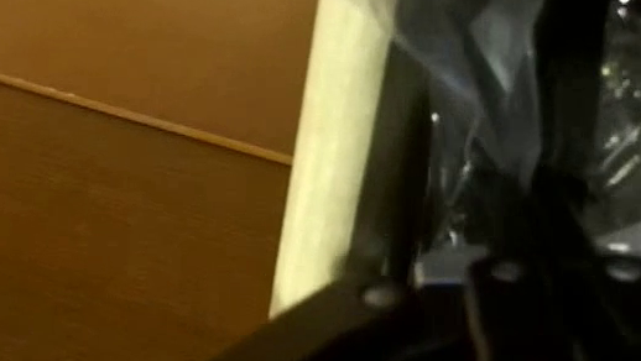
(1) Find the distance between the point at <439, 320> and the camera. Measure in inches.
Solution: 4.9 inches or so.
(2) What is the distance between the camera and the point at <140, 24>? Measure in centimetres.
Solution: Depth: 52.3 centimetres.
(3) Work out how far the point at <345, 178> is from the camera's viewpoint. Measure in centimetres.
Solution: Approximately 15.3 centimetres.
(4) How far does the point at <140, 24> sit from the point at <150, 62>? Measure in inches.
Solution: The distance is about 2.3 inches.
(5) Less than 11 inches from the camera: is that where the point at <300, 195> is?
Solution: Yes.
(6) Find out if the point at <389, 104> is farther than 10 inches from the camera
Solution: No.
